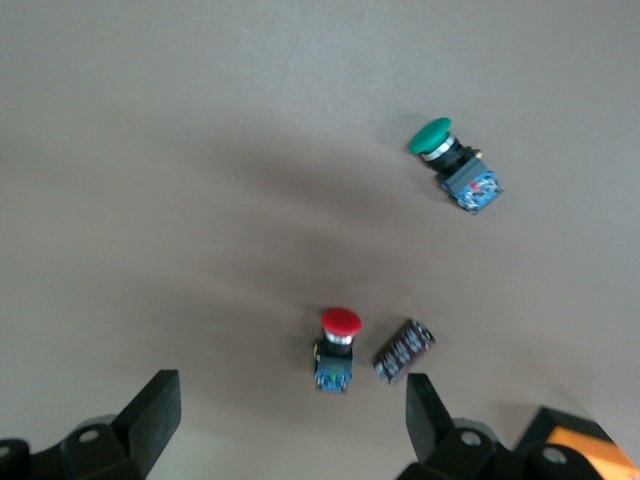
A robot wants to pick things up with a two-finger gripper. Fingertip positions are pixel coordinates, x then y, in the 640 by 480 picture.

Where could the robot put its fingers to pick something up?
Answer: [[426, 189], [482, 139]]

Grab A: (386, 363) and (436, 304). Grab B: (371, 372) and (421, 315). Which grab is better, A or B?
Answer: B

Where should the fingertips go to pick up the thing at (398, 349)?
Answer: [[377, 332], [421, 362]]

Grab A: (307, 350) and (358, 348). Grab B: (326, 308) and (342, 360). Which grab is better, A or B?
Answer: A

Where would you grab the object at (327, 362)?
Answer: [[305, 341], [362, 349]]

